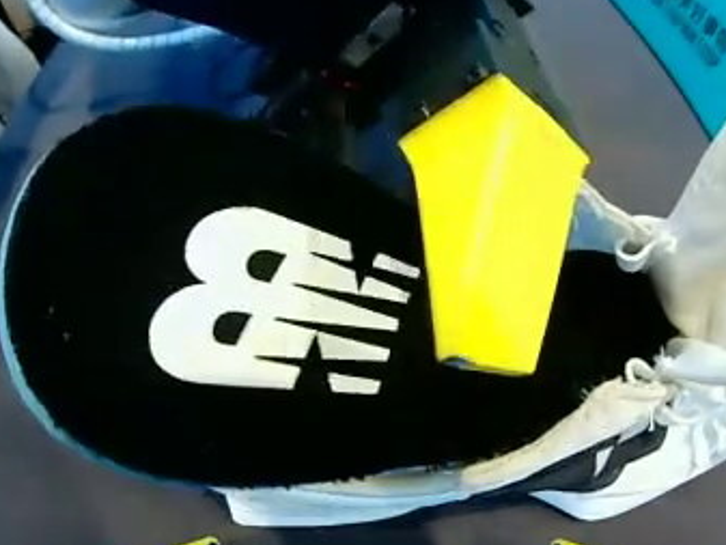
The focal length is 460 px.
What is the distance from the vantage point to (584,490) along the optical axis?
136 mm

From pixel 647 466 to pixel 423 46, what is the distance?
15.9cm

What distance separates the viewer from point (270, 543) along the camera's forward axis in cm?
16.3

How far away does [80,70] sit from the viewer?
35.4 centimetres

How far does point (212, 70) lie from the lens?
0.325 metres

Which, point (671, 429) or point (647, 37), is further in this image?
point (647, 37)

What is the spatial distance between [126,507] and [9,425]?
95 mm

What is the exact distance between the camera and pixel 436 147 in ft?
0.236

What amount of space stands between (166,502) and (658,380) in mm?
198

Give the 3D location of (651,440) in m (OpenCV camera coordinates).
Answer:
(0.103, 0.054, 0.129)

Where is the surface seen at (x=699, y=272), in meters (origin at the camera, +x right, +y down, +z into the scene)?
(0.094, -0.006, 0.104)

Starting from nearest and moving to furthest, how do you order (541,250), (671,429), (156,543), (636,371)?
(541,250) < (636,371) < (671,429) < (156,543)

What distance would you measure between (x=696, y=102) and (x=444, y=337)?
1.400ft

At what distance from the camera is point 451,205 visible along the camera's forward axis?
0.219ft

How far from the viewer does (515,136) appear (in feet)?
0.212

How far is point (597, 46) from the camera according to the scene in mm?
362

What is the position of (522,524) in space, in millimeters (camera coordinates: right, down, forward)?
(70, 107, 166)

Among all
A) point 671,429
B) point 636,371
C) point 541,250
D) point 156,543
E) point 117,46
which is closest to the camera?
point 541,250

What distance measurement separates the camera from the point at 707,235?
0.100 m

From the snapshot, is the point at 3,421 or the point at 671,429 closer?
the point at 671,429

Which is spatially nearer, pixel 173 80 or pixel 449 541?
pixel 449 541

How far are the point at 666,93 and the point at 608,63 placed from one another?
6.1 centimetres
